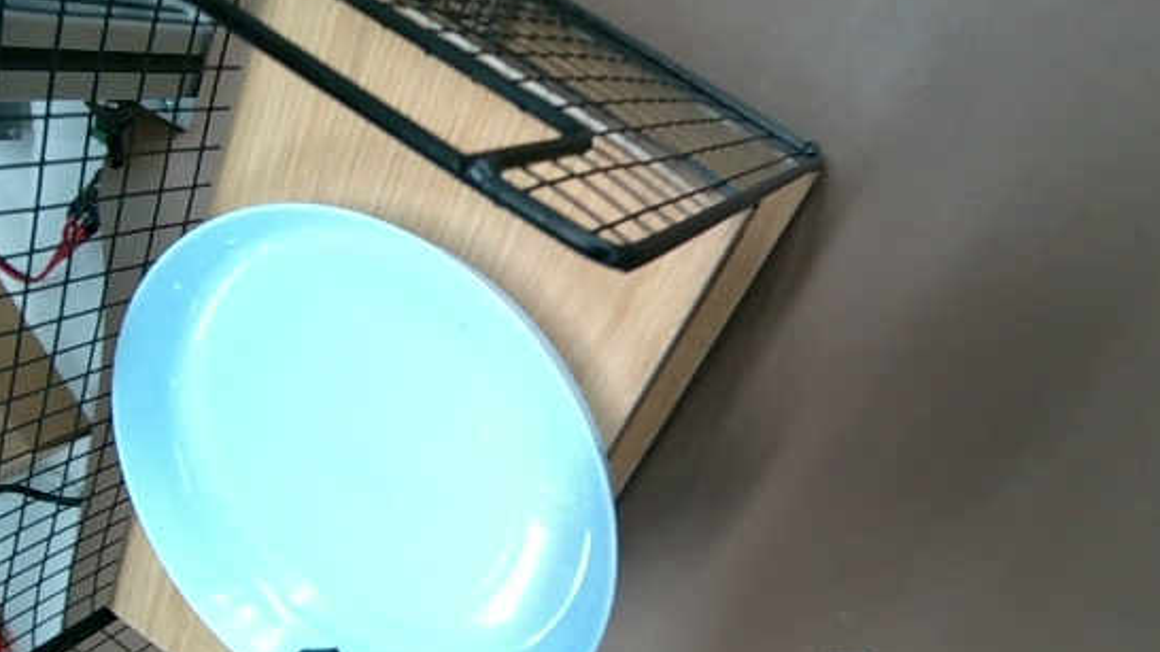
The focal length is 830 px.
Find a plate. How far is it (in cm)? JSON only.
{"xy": [360, 449], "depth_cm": 27.2}
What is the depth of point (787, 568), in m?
0.42
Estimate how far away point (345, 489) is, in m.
0.28
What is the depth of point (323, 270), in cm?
24.9
